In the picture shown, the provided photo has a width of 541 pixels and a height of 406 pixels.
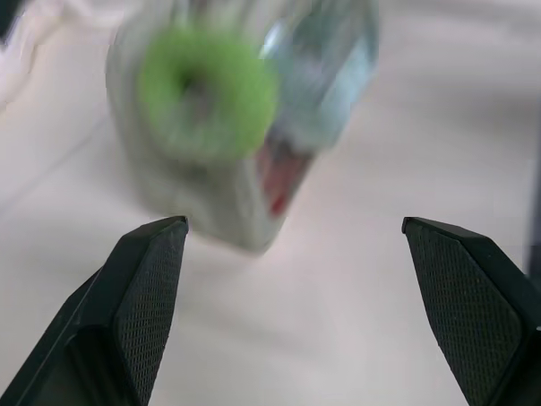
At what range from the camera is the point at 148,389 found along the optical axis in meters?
0.07

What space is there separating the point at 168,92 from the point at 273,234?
0.14m

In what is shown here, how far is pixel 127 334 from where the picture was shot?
62 mm

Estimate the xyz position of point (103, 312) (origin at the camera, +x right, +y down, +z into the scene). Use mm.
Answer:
(-28, 19, 58)

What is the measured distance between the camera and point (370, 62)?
287 millimetres

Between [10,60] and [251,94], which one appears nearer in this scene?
[251,94]

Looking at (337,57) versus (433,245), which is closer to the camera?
(433,245)

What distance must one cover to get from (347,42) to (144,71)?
0.16m

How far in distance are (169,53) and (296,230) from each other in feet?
0.53

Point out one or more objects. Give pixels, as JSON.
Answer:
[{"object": "blurred keychain", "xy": [206, 90]}]

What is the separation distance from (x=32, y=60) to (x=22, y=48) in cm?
1.9

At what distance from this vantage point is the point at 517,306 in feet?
0.20

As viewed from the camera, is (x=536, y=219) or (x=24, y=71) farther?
(x=24, y=71)

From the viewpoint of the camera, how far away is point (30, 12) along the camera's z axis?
0.40 meters

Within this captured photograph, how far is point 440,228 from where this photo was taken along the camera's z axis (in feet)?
0.28

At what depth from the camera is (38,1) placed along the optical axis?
1.343 ft

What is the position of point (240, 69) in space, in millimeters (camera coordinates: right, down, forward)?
(-11, -48, 127)

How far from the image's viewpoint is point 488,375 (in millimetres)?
66
